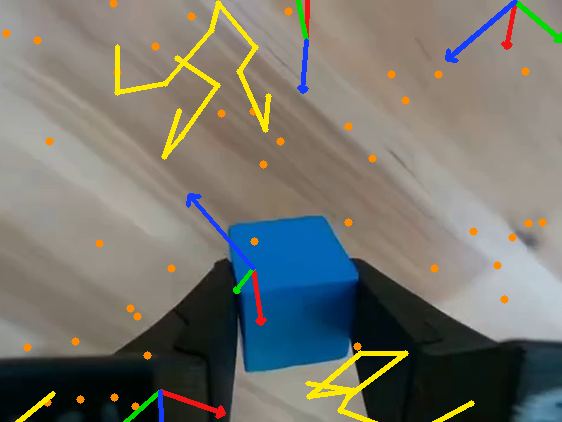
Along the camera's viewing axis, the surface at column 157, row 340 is 63 mm out.
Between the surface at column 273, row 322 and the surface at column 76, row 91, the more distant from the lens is the surface at column 76, row 91.
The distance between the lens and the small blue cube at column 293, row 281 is 89 mm.
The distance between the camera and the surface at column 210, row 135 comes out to 123 mm.
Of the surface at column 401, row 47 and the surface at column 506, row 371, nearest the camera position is the surface at column 506, row 371.
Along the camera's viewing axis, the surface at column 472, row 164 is 126 mm out.
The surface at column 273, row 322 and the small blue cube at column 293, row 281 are 12 mm apart.
